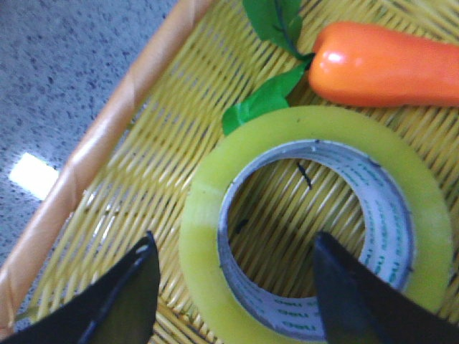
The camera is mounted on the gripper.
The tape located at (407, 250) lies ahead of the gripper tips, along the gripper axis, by one inch.
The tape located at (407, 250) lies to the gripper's right.
